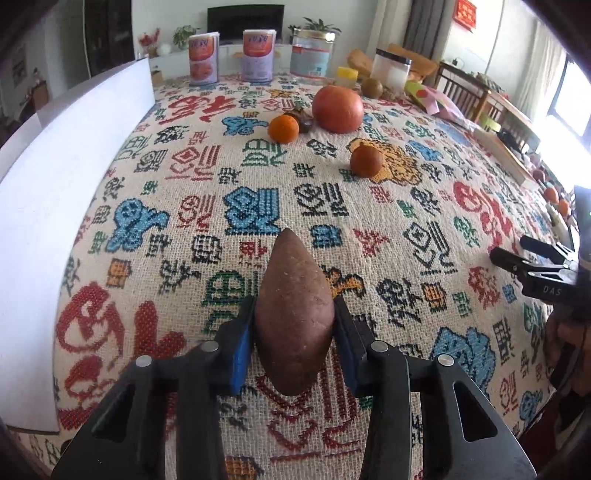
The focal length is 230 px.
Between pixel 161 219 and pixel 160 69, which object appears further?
pixel 160 69

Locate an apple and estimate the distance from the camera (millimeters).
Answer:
[337,108], 229 millimeters

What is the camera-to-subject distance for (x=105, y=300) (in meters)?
0.115

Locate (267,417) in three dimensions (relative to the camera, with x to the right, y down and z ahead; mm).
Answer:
(-13, 89, 93)

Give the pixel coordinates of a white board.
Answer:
[55,185]

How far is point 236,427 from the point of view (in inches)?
3.43

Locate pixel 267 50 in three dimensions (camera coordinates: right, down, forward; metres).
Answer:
(-0.048, -0.373, 0.318)

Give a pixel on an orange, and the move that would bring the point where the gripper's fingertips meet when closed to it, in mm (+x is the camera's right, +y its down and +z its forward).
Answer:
(283, 128), offset (-9, -154, 83)

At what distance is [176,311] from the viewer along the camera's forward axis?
12.1cm

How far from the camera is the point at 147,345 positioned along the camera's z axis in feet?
0.346

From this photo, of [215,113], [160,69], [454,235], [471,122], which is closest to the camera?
[454,235]

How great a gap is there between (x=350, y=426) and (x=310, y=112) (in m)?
0.353

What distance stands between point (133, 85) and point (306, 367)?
0.392m

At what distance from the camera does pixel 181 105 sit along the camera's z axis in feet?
0.970

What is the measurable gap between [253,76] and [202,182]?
331 mm

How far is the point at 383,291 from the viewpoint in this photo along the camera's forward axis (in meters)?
0.142

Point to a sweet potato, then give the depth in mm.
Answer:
[294,314], 92 mm

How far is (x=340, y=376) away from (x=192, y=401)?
3.35 inches

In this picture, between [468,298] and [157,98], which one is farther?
[157,98]

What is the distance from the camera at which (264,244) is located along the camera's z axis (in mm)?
154

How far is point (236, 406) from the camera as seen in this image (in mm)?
94

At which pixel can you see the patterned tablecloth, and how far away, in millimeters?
(155, 207), 165 millimeters
